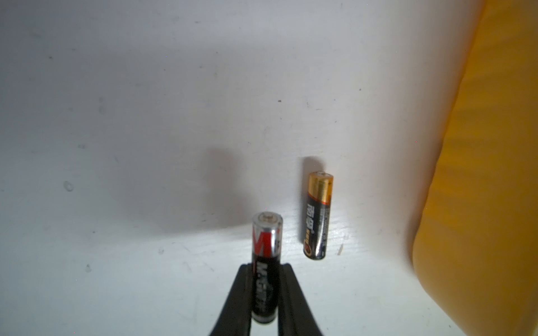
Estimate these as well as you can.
Prompt: I'd like the real length of the black-and-gold battery @ x=318, y=215, please. Don't use digits.
Response: five centimetres

Prompt: How far apart are the black-and-gold battery @ x=318, y=215 and the black-and-red battery @ x=266, y=248 in real space, point to point? Don't use digits.
Response: four centimetres

Prompt: What's the camera's distance to the black-and-gold battery @ x=318, y=215? Don't use digits.
Response: eleven centimetres

